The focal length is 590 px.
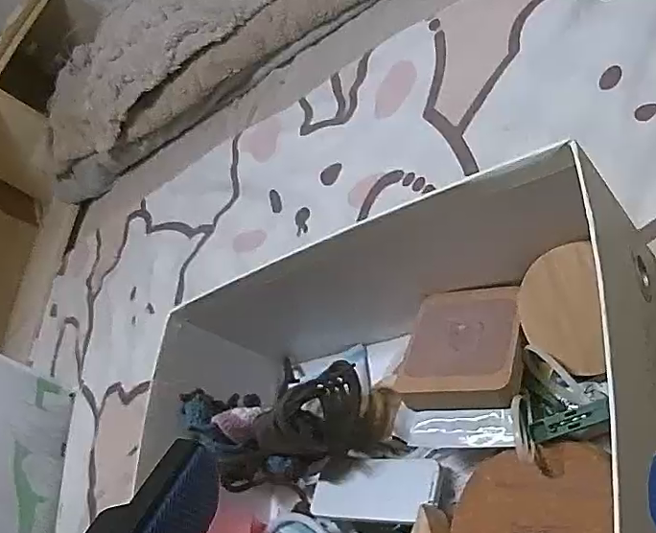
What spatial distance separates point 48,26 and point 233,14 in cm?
77.2

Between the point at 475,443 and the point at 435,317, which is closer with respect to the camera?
the point at 475,443

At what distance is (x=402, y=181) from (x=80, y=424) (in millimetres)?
523

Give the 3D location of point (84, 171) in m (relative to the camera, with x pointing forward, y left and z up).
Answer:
(0.966, 0.430, 0.165)

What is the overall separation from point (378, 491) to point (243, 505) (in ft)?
0.455

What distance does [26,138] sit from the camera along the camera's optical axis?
1035 mm

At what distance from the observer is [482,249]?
0.300m

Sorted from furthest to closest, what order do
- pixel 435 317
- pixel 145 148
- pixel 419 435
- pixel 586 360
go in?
pixel 145 148
pixel 435 317
pixel 419 435
pixel 586 360

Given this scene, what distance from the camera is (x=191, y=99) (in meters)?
0.804

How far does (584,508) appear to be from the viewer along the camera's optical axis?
0.764 ft

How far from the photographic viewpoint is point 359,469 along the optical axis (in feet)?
1.123

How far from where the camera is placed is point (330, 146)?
1.835ft

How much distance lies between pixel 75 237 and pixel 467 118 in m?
0.794

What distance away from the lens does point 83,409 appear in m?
0.709

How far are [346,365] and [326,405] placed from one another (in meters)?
0.026

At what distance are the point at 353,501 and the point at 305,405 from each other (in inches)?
2.52

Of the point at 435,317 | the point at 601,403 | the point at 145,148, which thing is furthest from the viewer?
the point at 145,148

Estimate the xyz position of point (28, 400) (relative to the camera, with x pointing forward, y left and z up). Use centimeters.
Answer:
(68.2, 39.4, -16.4)

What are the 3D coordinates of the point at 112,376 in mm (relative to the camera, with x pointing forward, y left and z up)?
(689, 269, -131)

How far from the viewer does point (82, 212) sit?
1029mm

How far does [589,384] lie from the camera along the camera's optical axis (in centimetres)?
26.2

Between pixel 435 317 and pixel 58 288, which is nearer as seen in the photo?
pixel 435 317

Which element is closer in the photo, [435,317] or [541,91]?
[435,317]
